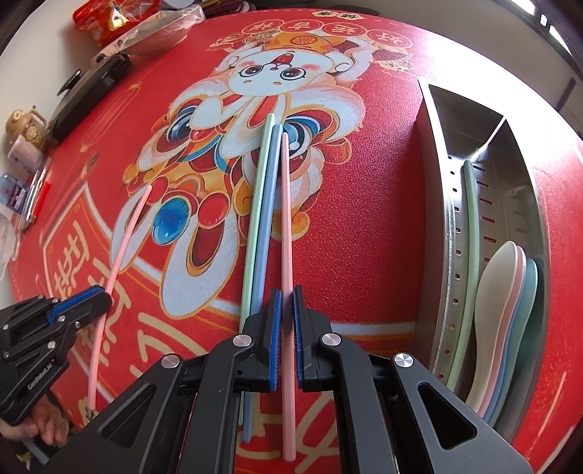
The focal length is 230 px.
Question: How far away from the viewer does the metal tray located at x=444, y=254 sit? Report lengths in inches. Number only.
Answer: 3.4

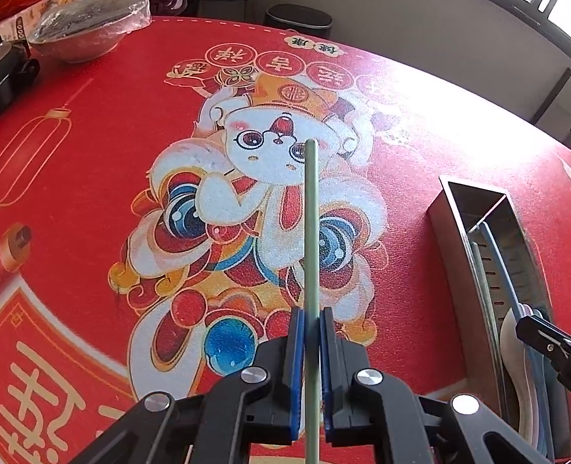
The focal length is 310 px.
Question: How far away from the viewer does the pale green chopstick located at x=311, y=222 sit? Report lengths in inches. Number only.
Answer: 5.7

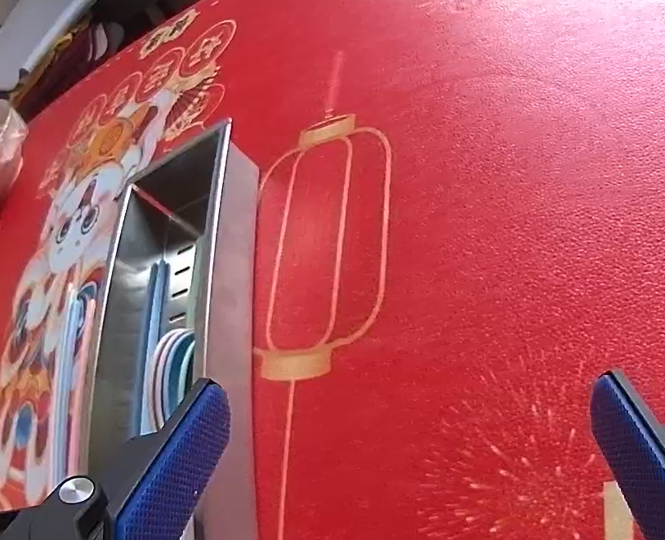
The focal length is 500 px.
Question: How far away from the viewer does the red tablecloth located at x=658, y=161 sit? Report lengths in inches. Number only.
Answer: 6.9

